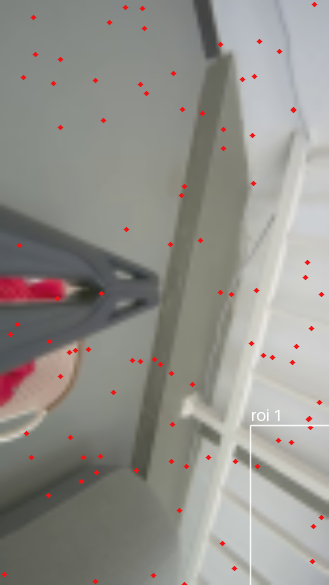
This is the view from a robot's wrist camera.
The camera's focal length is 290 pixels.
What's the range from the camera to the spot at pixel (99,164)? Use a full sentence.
Looking through the camera, the spot at pixel (99,164) is about 56.7 cm away.
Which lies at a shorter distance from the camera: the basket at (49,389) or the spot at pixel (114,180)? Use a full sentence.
Of the spot at pixel (114,180) and the basket at (49,389), the one nearer the lens is the basket at (49,389).
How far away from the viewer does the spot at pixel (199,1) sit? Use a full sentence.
Relative to the camera, the spot at pixel (199,1) sits at a depth of 61.1 cm.
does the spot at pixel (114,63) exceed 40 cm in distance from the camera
Yes.
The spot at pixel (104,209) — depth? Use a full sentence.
The distance from the camera to the spot at pixel (104,209) comes out to 60.7 cm.
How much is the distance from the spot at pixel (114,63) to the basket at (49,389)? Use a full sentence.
distance from the spot at pixel (114,63) to the basket at (49,389) is roughly 62.8 cm
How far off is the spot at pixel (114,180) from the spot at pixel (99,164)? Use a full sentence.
The vector from the spot at pixel (99,164) to the spot at pixel (114,180) has a length of 4.7 cm.
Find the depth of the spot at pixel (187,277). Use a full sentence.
From the lens, the spot at pixel (187,277) is about 78.0 cm away.
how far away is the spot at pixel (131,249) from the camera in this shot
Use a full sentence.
In camera coordinates, the spot at pixel (131,249) has a depth of 69.4 cm.
